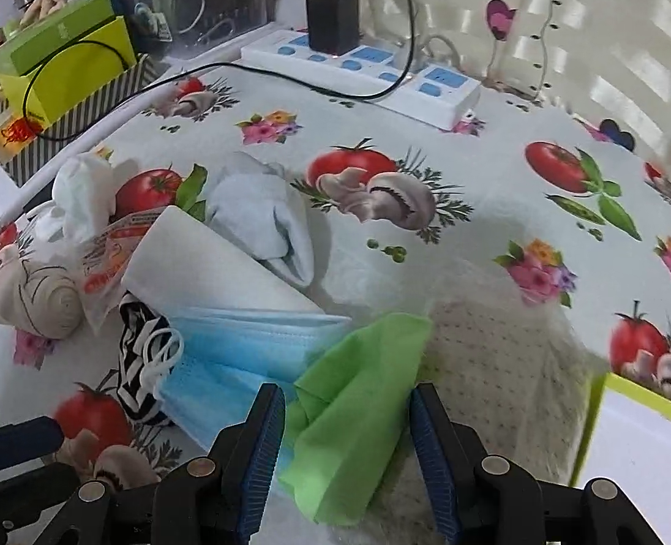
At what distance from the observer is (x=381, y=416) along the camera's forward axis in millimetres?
113

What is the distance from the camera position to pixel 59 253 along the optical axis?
245 millimetres

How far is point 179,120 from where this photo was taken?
32.9cm

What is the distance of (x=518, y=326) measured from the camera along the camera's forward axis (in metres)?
0.131

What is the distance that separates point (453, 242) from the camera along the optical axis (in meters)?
0.235

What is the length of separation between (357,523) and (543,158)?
0.319 m

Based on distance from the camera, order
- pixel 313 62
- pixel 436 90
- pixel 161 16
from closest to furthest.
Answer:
pixel 436 90 < pixel 313 62 < pixel 161 16

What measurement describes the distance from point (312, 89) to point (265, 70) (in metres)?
0.074

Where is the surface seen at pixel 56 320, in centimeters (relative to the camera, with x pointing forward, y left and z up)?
(18.4, 17.2, -2.6)

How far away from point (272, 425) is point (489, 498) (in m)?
0.062

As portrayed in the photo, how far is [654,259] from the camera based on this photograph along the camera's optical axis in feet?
0.756

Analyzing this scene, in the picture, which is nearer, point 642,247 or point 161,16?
point 642,247

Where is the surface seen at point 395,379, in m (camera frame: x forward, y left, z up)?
(0.117, -0.020, -0.035)

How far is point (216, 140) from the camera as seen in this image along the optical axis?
0.995 feet

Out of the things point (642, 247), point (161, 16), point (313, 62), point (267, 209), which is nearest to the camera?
point (267, 209)

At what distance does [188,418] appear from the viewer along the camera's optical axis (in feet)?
0.450

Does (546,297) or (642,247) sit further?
(642,247)

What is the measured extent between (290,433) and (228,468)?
0.074m

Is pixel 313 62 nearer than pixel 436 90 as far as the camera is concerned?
No

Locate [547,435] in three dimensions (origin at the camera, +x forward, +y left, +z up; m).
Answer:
(0.108, -0.074, -0.056)

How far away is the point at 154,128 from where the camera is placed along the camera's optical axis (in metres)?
0.325

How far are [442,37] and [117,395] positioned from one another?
18.00 inches

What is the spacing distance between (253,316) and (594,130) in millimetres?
402
